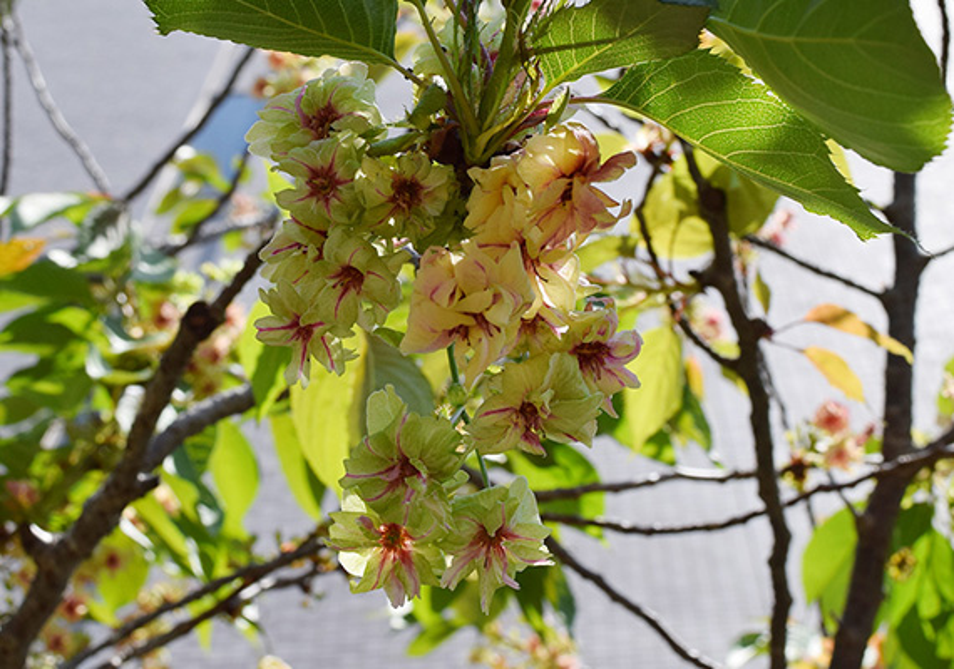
the yellow-green leaf at (x=330, y=415) depth estimate = 25.8 inches
the large green leaf at (x=745, y=131) depth estimate = 17.4 inches
the dark brown branch at (x=892, y=440) depth estimate = 31.4 inches
the bundle of petals depth estimate = 16.8 inches
the thin twig at (x=645, y=482) depth estimate = 27.0 inches
the surface at (x=166, y=529) depth estimate = 33.9 inches
depth reading for the surface at (x=425, y=204) = 17.2 inches
